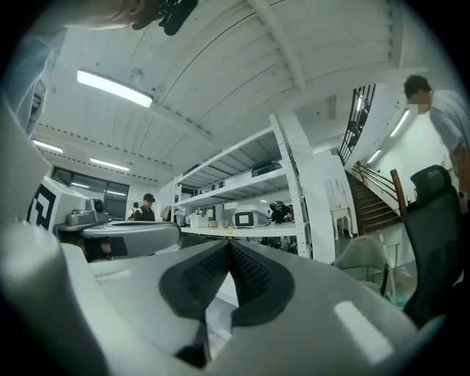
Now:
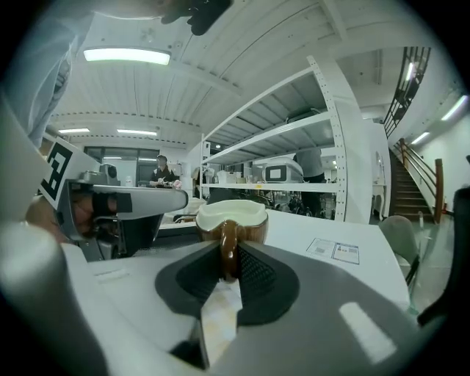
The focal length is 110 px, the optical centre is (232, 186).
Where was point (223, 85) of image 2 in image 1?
[197, 132]
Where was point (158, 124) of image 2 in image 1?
[132, 160]
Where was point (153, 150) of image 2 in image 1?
[123, 185]
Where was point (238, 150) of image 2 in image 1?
[210, 197]
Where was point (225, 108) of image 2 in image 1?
[198, 152]
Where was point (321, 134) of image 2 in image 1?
[281, 181]
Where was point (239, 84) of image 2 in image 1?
[211, 131]
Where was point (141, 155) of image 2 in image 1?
[110, 188]
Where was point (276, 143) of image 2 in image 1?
[243, 190]
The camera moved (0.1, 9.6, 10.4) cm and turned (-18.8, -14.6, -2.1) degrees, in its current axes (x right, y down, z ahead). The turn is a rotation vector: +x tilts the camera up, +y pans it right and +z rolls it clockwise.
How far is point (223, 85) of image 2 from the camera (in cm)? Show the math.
In image 1: (197, 132)
Lens distortion: too large to triangulate
Depth ≈ 153.6 cm
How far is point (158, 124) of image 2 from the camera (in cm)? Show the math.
In image 1: (132, 160)
Lens distortion: too large to triangulate
Depth ≈ 261.9 cm
